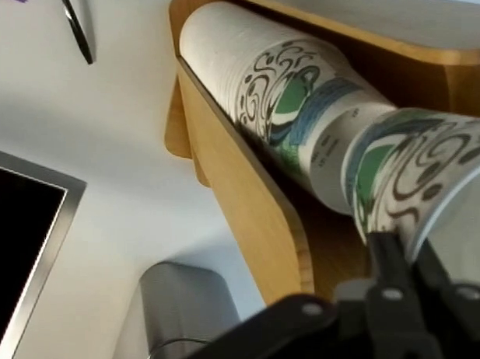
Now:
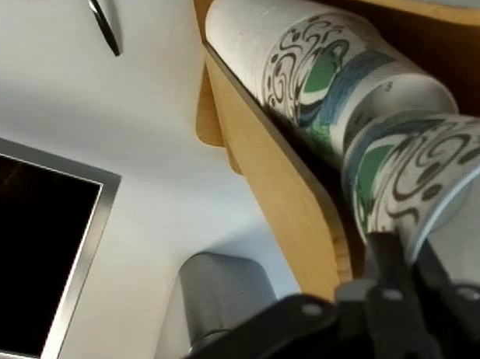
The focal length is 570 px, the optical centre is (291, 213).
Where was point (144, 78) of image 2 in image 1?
[115, 87]
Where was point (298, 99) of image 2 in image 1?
[269, 119]
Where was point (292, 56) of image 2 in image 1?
[265, 78]
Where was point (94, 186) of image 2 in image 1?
[58, 192]
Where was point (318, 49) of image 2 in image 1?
[290, 73]
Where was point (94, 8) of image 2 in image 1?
[69, 16]
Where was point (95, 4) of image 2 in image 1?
[70, 12]
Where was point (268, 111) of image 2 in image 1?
[239, 128]
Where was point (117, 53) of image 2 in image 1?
[90, 61]
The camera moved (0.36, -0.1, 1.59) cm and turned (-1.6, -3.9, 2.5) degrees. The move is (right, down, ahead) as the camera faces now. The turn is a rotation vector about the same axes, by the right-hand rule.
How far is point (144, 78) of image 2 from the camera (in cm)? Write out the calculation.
Match in image 1: (115, 87)
Lens distortion: small
With the camera's turn undone = (115, 87) rotated by (1.6, 3.9, -2.5) degrees = (150, 80)
Parallax in x = 150 - 144 = 6 px, too small to triangulate
Depth by eye ≈ 62.4 cm
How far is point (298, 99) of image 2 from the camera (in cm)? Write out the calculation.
Match in image 1: (269, 119)
Lens distortion: small
With the camera's turn undone = (269, 119) rotated by (1.6, 3.9, -2.5) degrees = (303, 103)
Parallax in x = 303 - 298 = 5 px, too small to triangulate
Depth by eye ≈ 30.1 cm
